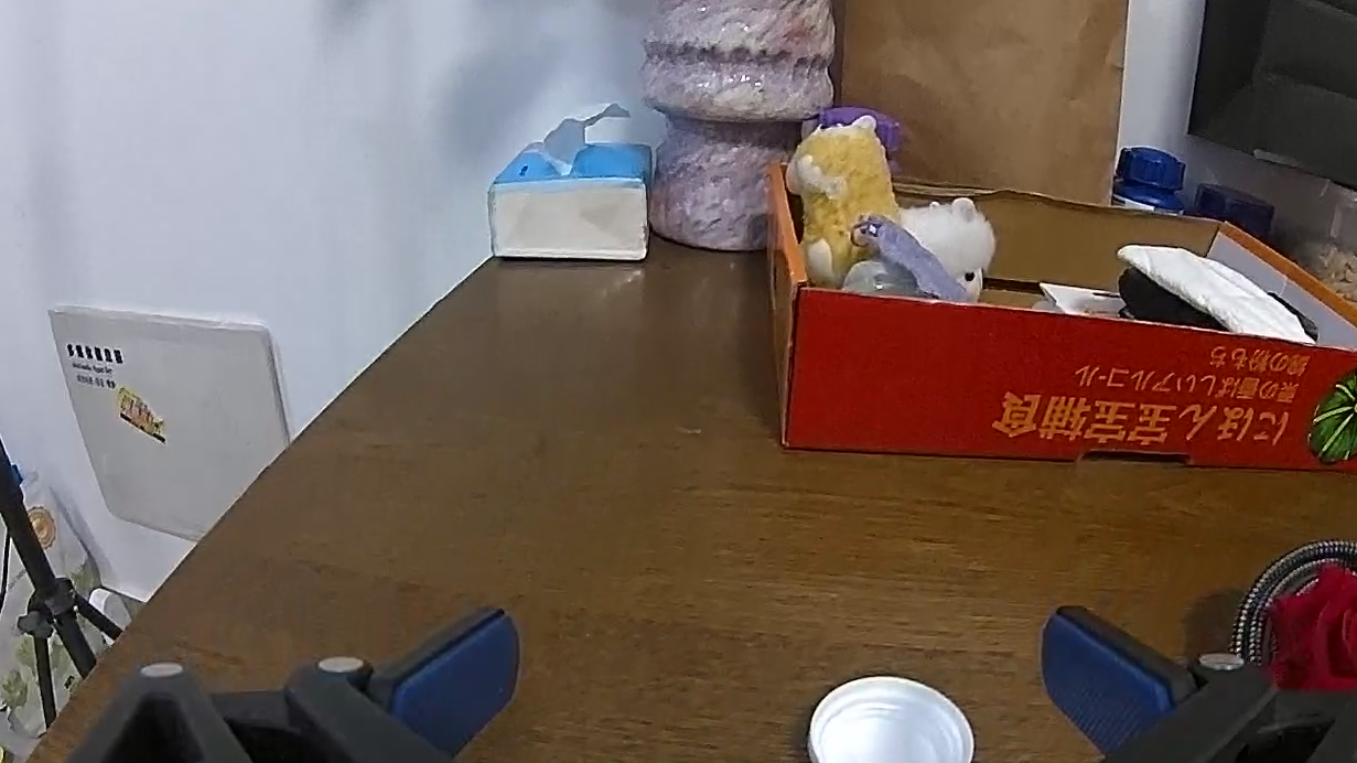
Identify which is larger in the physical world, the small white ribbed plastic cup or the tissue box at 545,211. the tissue box
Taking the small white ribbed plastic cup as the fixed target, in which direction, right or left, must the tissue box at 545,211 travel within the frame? right
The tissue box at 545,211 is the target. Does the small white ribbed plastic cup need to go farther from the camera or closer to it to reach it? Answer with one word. farther
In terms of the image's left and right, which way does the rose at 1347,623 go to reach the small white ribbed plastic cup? left
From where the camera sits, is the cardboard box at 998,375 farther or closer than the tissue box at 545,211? closer
